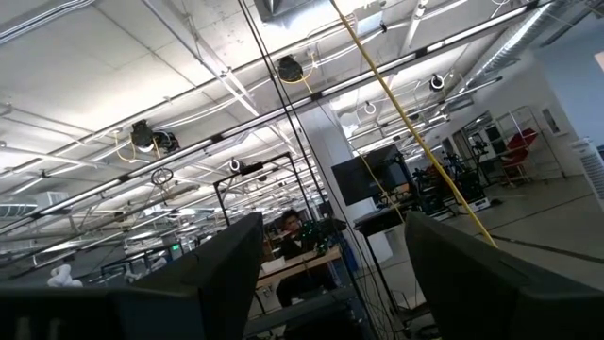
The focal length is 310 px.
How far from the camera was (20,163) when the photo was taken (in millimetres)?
3530

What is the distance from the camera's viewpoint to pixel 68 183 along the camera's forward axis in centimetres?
437.9

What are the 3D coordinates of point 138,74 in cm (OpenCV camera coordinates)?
(-164.4, -97.4, 302.7)

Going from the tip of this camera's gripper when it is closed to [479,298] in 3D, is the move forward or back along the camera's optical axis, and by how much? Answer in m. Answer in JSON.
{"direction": "back", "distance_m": 0.042}

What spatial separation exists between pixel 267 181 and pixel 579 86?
4.473 meters

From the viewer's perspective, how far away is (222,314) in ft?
0.219

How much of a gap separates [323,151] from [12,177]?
383.1cm

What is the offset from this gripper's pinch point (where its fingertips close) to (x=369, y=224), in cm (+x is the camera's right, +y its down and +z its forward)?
(54.7, 42.1, 245.1)

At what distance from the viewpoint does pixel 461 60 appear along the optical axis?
484.6 cm

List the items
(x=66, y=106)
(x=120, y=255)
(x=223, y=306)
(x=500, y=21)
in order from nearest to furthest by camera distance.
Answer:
(x=223, y=306)
(x=66, y=106)
(x=500, y=21)
(x=120, y=255)

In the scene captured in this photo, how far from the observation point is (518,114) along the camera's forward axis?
4.636 meters

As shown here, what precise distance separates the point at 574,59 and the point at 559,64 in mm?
152

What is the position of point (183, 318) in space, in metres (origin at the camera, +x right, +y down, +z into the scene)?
(-0.020, 0.024, 0.050)

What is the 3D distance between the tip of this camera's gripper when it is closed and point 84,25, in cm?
299.9

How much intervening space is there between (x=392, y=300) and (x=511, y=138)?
370.7 centimetres

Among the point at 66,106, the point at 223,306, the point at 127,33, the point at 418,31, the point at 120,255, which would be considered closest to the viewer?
the point at 223,306

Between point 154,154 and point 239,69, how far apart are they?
5.680ft

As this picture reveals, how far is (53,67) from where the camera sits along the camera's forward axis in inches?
100.59

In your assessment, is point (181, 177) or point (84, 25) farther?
point (181, 177)

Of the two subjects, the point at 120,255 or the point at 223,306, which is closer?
the point at 223,306

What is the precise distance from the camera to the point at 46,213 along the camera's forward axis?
398.0 centimetres

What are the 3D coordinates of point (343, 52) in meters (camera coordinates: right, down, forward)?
(0.512, -1.487, 3.799)

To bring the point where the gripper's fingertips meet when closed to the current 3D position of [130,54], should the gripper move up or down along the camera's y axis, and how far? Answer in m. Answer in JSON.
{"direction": "up", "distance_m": 1.090}

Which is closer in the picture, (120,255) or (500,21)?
(500,21)

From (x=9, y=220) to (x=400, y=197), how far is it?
4.843 meters

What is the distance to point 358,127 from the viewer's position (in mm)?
5066

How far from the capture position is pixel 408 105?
5283 mm
